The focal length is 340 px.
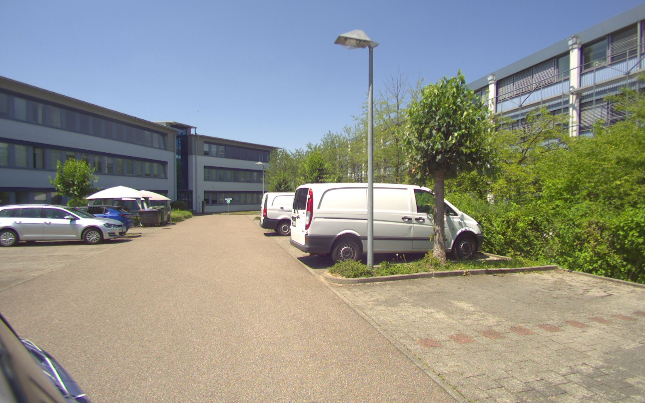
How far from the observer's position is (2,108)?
893 inches

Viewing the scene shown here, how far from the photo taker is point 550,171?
9.16 m

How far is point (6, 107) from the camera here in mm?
22718

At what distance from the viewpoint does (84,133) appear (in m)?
28.4

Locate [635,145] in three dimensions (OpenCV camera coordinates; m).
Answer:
(6.05, -1.02, 6.38)

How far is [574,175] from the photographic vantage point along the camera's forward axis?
847cm

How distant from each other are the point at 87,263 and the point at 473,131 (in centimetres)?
940

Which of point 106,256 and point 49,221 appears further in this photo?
point 49,221

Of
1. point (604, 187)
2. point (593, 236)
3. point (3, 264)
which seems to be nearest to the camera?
point (593, 236)

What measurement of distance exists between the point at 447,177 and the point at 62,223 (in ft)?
43.3

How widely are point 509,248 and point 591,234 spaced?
7.22ft

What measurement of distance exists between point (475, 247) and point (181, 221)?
75.9 ft

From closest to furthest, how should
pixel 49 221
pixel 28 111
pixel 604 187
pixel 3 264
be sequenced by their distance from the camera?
pixel 604 187
pixel 3 264
pixel 49 221
pixel 28 111

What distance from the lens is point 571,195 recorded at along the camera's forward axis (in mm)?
8450

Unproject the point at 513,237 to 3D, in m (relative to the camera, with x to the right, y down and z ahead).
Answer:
(5.21, 0.96, 8.92)

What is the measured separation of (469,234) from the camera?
27.7 feet

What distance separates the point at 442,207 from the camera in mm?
6856

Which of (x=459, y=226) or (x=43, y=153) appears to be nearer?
(x=459, y=226)

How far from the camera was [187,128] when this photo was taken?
43249 millimetres

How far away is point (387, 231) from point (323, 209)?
161 centimetres

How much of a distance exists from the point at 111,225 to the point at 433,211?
1188 cm

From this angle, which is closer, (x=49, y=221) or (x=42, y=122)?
(x=49, y=221)

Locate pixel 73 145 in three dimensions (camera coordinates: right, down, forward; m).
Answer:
(-19.94, -4.36, 27.34)
